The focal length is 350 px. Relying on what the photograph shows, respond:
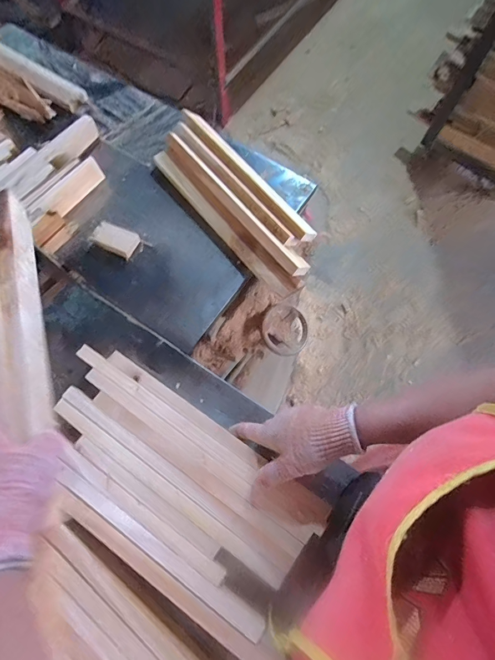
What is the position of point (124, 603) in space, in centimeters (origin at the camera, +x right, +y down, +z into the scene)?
(-14.4, 32.0, 41.1)

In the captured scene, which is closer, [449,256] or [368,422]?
[368,422]

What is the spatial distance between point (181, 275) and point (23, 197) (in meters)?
0.313

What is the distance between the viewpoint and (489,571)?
0.184 m

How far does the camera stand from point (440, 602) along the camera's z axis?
19.6 centimetres

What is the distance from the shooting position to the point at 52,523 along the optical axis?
1.428ft

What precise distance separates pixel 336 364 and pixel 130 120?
1.123m

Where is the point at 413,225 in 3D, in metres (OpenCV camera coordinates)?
(0.866, -0.547, 1.837)

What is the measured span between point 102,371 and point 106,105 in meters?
0.628

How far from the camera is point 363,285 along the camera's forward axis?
1.625m

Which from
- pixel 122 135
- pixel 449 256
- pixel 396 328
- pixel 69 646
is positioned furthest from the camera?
pixel 449 256

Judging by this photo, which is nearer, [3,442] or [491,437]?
[491,437]

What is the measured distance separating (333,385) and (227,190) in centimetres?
102.4

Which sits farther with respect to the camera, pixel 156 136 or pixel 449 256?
pixel 449 256

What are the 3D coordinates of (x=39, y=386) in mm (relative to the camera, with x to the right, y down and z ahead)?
(-237, 65, 400)

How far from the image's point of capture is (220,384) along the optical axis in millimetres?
549

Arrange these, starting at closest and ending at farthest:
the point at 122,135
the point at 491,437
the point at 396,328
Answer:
1. the point at 491,437
2. the point at 122,135
3. the point at 396,328

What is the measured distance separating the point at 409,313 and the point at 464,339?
0.252 metres

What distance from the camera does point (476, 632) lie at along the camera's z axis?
0.172m

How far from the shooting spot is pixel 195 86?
200.6 cm

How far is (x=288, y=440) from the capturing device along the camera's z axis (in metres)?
0.431

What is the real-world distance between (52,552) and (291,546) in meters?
0.289

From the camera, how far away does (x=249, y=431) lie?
47.2 centimetres
